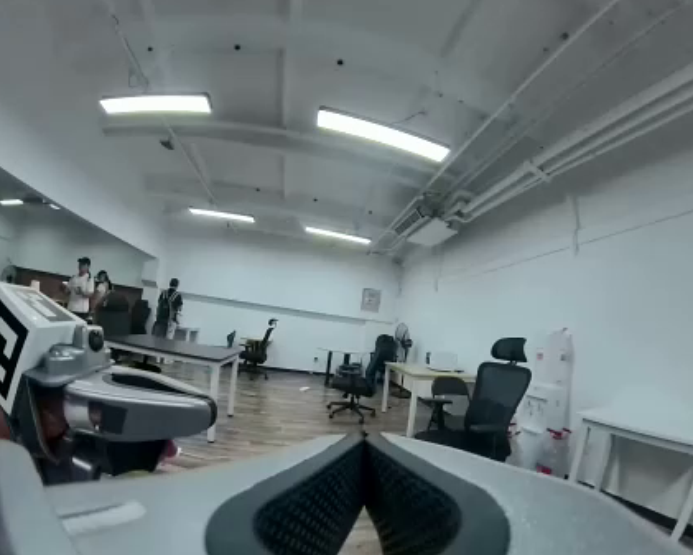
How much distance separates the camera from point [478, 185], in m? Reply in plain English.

Looking through the camera, point [478, 185] is about 3.003 m away.

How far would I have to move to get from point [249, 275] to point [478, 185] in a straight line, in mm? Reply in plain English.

A string stretched from point [249, 275] to point [478, 185] would measure 4780 mm.

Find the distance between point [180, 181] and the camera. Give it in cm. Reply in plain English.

Measured from the camera, point [180, 181] is 410.9 cm away.

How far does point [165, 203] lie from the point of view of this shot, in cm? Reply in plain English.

Point [165, 203] is at a depth of 484.5 cm.

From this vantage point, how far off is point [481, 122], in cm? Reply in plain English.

The distance from the camera to point [481, 122] is 236.5 cm.

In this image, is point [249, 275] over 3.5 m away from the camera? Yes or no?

yes

